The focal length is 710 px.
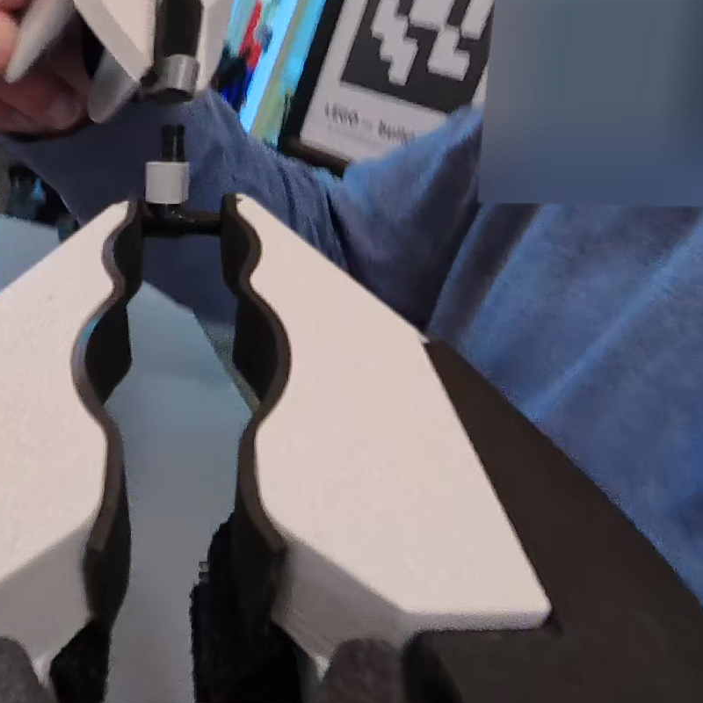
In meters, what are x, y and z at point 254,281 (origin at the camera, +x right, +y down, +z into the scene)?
(-0.015, -0.011, 0.104)

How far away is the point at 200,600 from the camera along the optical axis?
12.23 inches

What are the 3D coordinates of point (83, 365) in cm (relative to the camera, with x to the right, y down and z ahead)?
(-3.5, 0.2, 8.7)

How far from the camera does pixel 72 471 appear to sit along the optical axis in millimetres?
73

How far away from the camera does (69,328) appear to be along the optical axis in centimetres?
9.1

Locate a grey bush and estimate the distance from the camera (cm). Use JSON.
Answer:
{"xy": [165, 180], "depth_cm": 13.2}

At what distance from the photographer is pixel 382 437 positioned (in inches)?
3.34

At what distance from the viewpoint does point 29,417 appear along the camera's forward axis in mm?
77

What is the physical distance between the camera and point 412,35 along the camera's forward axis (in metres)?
0.695

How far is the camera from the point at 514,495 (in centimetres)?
8.1

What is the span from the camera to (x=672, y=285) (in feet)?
1.051
